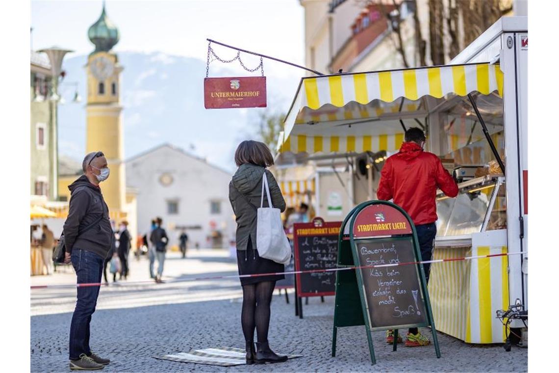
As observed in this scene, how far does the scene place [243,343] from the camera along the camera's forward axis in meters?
10.1

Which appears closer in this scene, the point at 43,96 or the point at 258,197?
the point at 258,197

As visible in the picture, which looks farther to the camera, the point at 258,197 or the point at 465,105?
the point at 465,105

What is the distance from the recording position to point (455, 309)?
9438mm

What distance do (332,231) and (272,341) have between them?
3460 mm

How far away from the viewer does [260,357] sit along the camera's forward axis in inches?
327

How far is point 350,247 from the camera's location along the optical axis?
8.34 m

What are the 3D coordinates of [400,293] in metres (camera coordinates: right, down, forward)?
(1.00, 0.88, 8.28)

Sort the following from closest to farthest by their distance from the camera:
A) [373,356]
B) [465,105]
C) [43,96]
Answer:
[373,356] → [465,105] → [43,96]

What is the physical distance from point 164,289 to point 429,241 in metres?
15.7

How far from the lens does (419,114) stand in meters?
12.8

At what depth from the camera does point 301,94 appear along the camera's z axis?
9047mm

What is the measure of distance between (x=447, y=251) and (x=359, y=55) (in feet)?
136

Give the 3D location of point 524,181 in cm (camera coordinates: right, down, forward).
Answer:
(211, -4, 865)

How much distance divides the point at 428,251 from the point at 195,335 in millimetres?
3336

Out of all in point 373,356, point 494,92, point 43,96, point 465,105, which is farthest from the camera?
point 43,96

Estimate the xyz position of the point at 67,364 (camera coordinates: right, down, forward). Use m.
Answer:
(-1.85, 1.55, 8.77)

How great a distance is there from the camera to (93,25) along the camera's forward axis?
7919 cm

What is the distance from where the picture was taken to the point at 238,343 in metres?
10.1

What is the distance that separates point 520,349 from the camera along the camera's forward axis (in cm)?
848

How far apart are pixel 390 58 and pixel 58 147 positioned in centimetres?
2922

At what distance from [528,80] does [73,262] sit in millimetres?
4036
